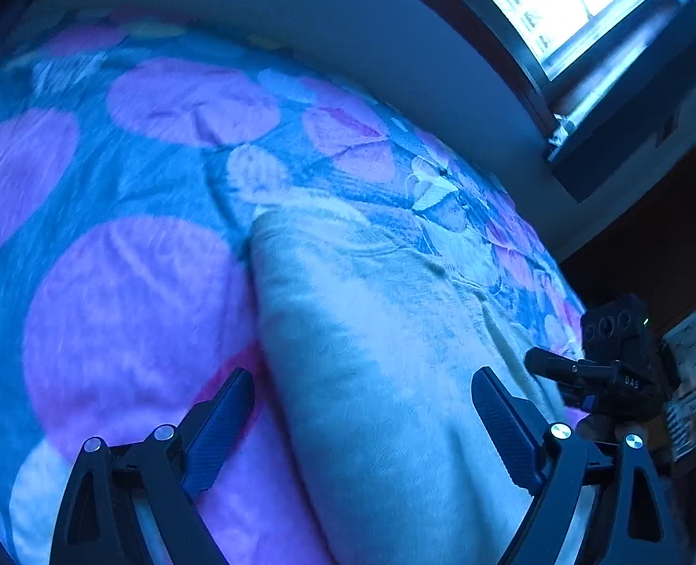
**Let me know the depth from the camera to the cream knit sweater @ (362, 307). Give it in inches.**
4.8 in.

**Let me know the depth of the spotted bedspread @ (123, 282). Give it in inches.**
3.6 in.

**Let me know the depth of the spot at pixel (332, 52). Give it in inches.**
15.9 in.

